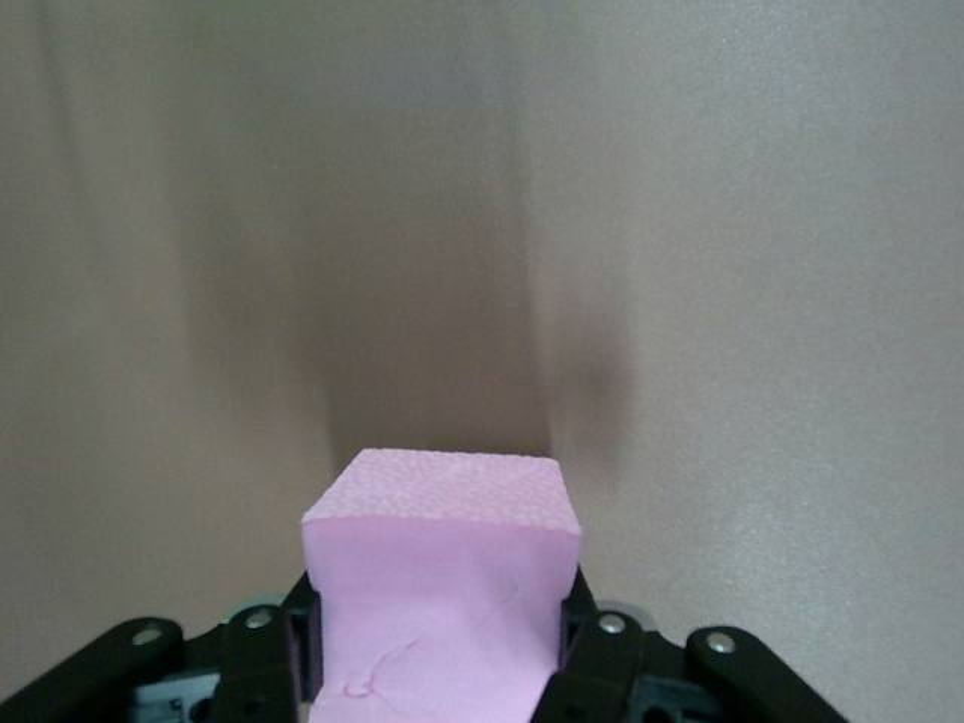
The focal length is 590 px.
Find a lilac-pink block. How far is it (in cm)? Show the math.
Location: (443, 553)
Endpoints: (314, 585), (570, 585)
Size in pixels = 570 - 314 = 256 px
True size: about 5.4 cm
Distance from the camera = focal length * true size / size in pixels = 590 * 5.4 / 256 = 12.4 cm
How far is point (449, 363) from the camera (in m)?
0.186
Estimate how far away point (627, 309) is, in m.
0.174
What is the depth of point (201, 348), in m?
0.202
